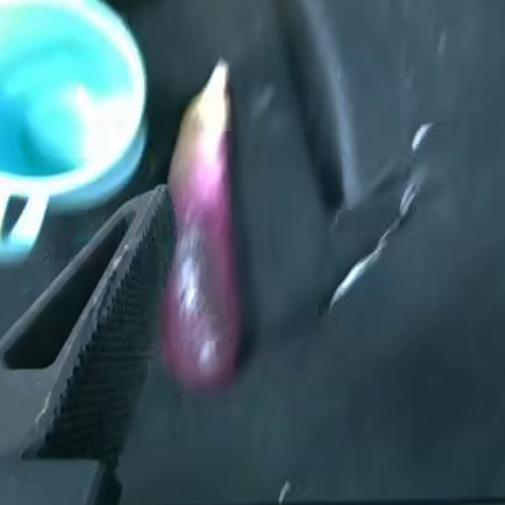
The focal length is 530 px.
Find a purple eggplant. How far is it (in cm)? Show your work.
Position in the image: (200, 297)
Edges: (201, 92), (201, 387)
Span in pixels = 387 - 92 = 295 px
True span ≈ 15.9 cm
Distance from the camera = focal length · true span / span in pixels = 530 · 15.9 / 295 = 28.6 cm
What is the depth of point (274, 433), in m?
0.31
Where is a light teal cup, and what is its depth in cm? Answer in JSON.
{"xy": [30, 77], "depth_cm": 26.0}
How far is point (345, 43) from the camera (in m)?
0.31
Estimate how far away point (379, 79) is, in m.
0.35
